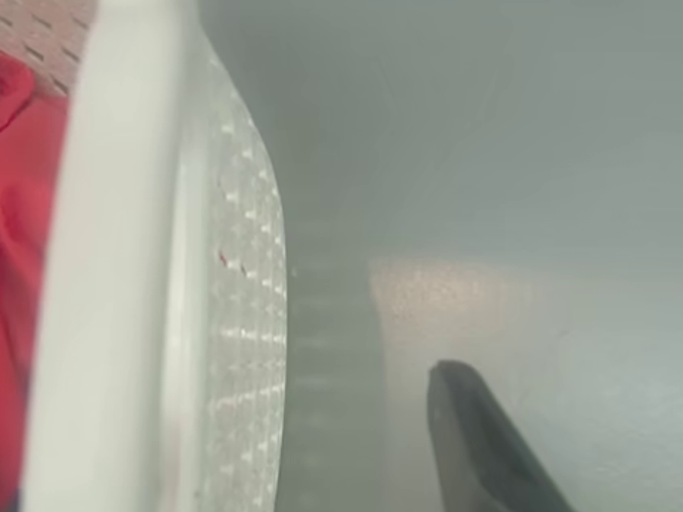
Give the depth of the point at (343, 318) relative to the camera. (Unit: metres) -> approximately 0.189 m
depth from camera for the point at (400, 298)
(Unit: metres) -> approximately 0.188 m
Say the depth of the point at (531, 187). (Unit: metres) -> approximately 0.190 m
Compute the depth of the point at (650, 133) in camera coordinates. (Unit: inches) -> approximately 7.4 in
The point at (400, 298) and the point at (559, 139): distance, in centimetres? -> approximately 5.7 cm
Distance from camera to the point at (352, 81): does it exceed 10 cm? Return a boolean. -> true
